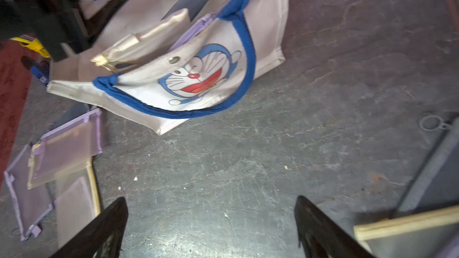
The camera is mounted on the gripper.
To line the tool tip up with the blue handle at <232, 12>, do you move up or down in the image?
up
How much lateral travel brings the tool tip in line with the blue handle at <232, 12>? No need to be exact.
22 millimeters to the right
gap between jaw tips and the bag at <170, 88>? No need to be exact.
about 210 millimeters
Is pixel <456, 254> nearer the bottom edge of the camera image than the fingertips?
yes
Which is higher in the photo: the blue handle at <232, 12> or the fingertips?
the blue handle at <232, 12>
